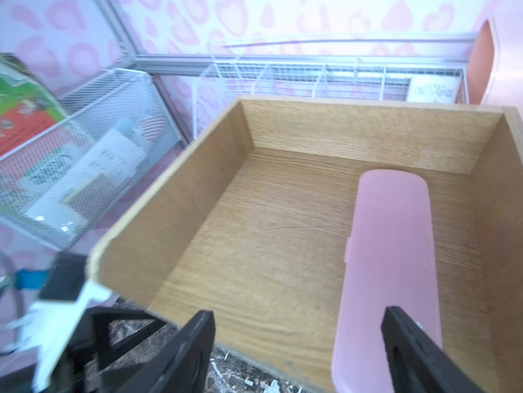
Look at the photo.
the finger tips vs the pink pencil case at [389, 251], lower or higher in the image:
lower
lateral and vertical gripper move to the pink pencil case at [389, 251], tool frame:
3.5 in to the right / 1.8 in down
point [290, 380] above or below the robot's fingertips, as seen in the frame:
below
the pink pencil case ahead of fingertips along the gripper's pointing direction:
4.0 in
